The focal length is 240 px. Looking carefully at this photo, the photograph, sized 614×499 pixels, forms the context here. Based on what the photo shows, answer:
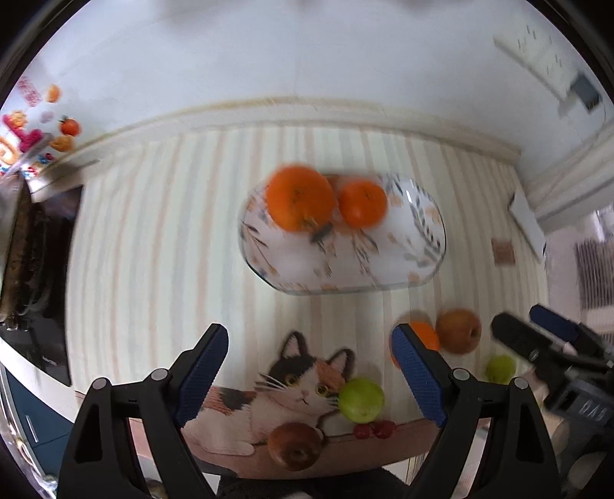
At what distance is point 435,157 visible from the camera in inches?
14.25

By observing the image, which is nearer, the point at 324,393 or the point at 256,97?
the point at 324,393

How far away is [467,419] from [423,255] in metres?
0.28

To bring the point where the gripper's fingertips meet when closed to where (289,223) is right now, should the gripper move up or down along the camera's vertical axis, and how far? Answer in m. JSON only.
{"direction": "up", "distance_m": 0.073}

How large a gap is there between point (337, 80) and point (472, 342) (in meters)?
0.41

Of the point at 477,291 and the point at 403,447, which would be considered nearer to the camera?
the point at 403,447

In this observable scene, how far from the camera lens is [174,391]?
61mm

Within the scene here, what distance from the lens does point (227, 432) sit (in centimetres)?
24.0

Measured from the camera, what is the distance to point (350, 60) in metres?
0.23

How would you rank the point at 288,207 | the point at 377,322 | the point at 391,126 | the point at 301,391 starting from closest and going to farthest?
1. the point at 288,207
2. the point at 301,391
3. the point at 377,322
4. the point at 391,126

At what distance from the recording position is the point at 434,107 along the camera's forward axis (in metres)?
0.31

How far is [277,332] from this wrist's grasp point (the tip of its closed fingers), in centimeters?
16.1

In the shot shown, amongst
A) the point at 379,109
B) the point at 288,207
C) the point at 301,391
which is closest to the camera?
the point at 288,207

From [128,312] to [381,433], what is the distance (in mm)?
389

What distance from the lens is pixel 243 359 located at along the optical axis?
267 millimetres

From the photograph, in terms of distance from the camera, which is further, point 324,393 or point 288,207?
point 324,393

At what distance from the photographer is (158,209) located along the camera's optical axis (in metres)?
0.30

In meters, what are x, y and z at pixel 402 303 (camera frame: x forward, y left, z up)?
(0.297, -0.127, -0.058)

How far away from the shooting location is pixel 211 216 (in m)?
0.30

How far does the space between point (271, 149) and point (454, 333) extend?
371 millimetres

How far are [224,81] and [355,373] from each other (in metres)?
0.45

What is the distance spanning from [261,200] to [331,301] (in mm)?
156

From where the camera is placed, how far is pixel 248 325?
0.28 metres

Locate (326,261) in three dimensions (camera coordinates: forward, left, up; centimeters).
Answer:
(29.4, -2.2, -0.1)

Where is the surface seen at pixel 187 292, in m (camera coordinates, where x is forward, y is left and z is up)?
(0.279, 0.160, -0.042)

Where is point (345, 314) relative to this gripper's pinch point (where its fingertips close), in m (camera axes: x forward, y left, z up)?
(0.158, -0.047, -0.033)

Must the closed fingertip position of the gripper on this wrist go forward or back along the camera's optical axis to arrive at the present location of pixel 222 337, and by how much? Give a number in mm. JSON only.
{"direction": "back", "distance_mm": 27}
